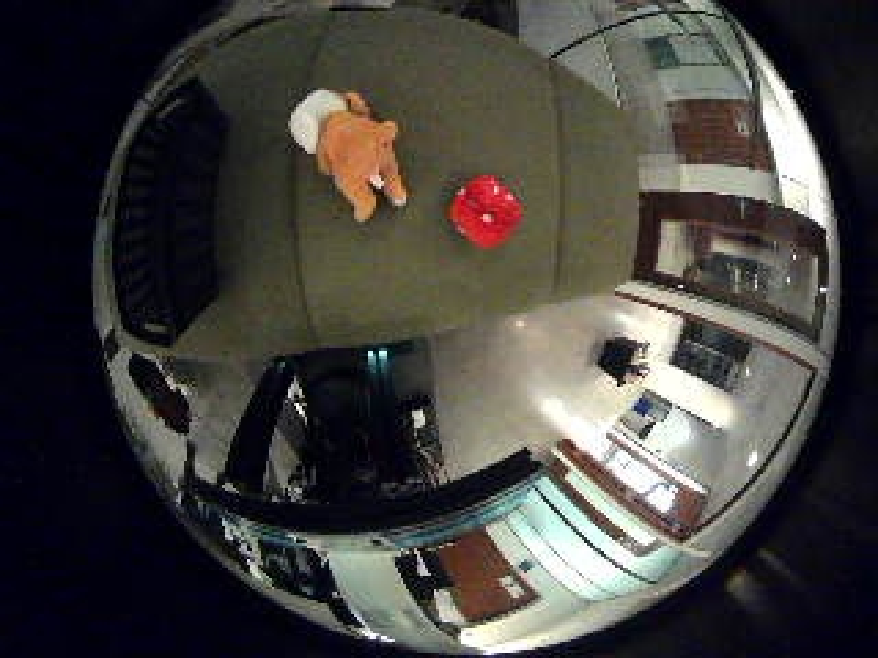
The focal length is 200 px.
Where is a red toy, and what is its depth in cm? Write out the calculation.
Location: (487, 209)
Edge pixels: (463, 190), (510, 236)
Size in pixels = sqrt((510 - 463)^2 + (236 - 190)^2) = 66 px
Physical size ≈ 10.8 cm
Distance from the camera = focal length * physical size / size in pixels = 200 * 10.8 / 66 = 32.7 cm
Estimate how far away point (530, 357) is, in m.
1.22
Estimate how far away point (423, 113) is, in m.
0.29
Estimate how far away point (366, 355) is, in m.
0.46
